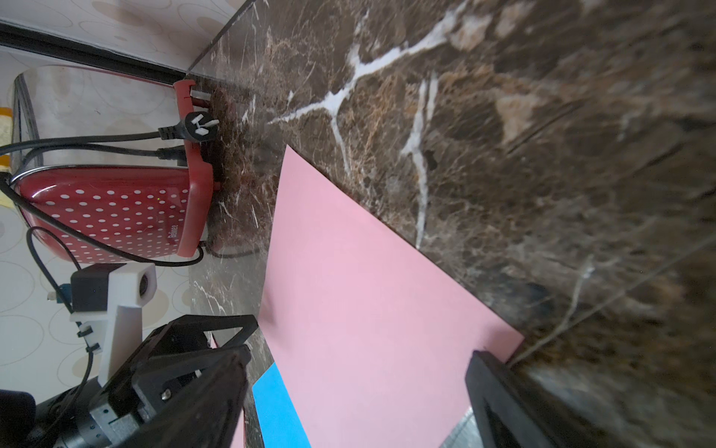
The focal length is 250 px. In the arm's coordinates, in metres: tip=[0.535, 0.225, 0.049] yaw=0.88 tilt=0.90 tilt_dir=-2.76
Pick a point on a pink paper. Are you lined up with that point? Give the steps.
Pink paper: at (374, 329)
Going straight down, the gripper lands at: (414, 332)
Error right in the picture ~ -0.027 m
Error up in the picture ~ -0.008 m
Picture right, in the arm's axes = (cos(yaw), sin(yaw)) = (cos(0.88), sin(0.88)) = (0.637, 0.771)
Picture up, in the arm's axes = (-sin(yaw), cos(yaw)) = (-0.771, 0.637)
Move = error right * picture right + error up * picture up = -0.027 * (0.637, 0.771) + (-0.008) * (-0.771, 0.637) = (-0.011, -0.026) m
Goal = tip + move = (0.535, 0.225) + (-0.011, -0.026) = (0.524, 0.199) m
Length of the move = sqrt((-0.011)**2 + (-0.026)**2) = 0.028 m
Lined up (within 0.02 m)? 0.028 >= 0.02, so no
